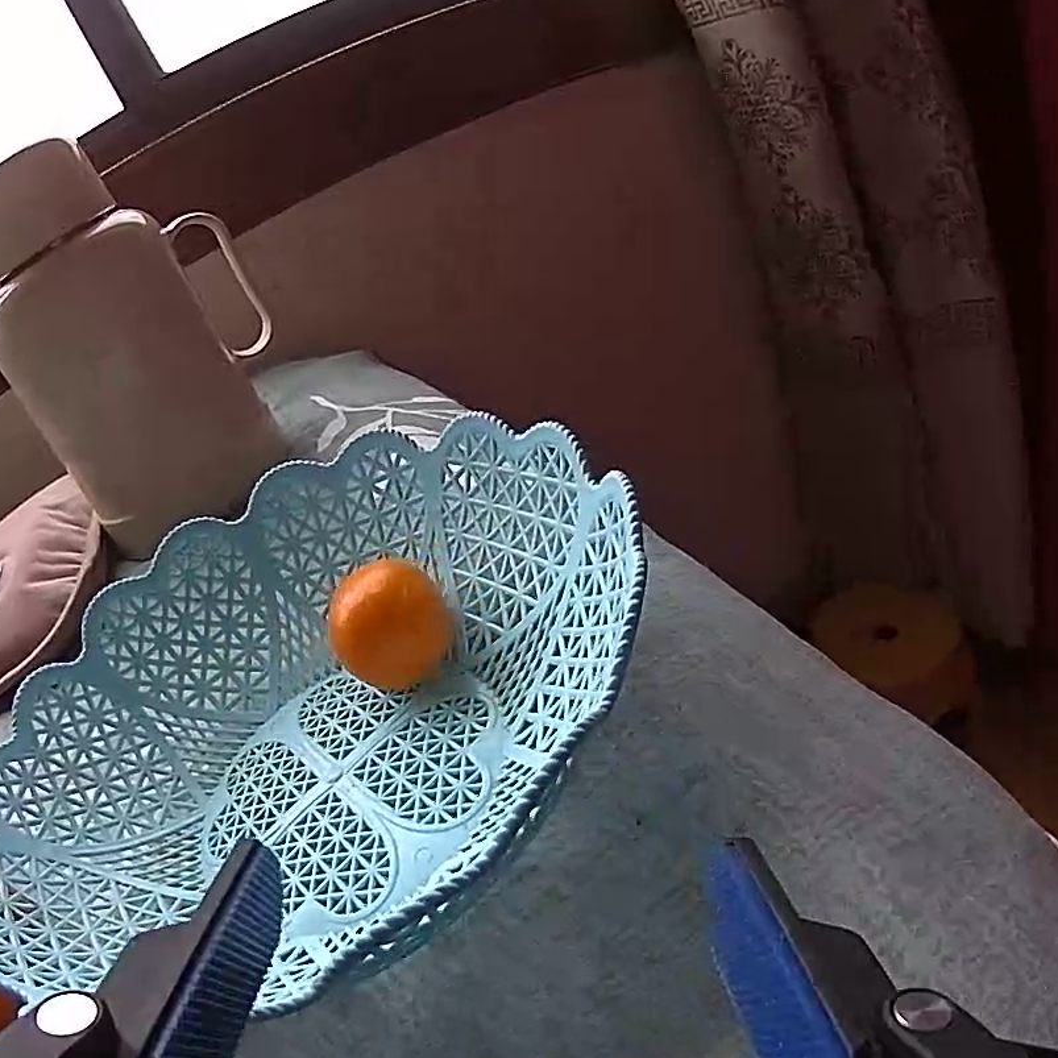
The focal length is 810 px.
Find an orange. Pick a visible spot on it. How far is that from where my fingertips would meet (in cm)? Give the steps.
Where the fingertips would meet: pixel (494, 873), depth ~ 12.9 cm
Orange: pixel (390, 622), depth ~ 23.7 cm
Forward = object depth - fingertip depth = 23.7 - 12.9 = 10.8 cm
Right of the fingertips ~ -3.0 cm
Down from the fingertips ~ -4.5 cm
Straight-line distance = sqrt(forward**2 + right**2 + down**2) = sqrt(10.8**2 + (-3.0)**2 + (-4.5)**2) = 12.1 cm
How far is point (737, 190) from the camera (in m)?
0.765
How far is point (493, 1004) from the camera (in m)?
0.164
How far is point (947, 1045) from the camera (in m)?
0.066
